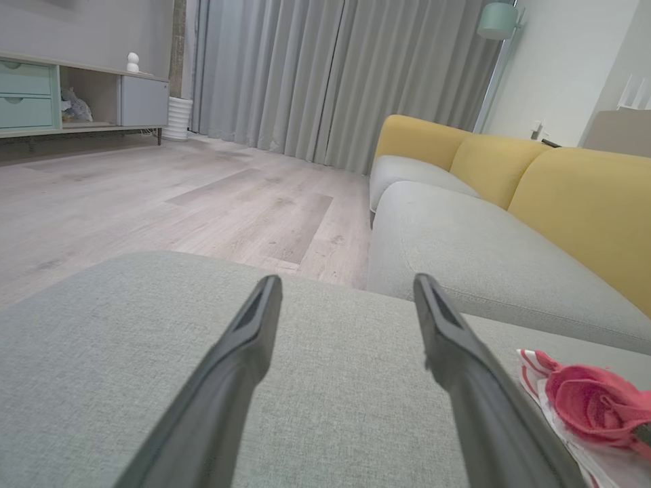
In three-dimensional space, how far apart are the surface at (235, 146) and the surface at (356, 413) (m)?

3.488

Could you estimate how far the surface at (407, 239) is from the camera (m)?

0.762

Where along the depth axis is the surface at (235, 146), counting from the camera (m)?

3.406

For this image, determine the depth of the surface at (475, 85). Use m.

3.192

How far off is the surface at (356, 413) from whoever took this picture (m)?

0.225

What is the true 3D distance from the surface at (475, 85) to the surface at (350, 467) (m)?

3.739

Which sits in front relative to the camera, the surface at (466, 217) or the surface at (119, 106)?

surface at (466, 217)

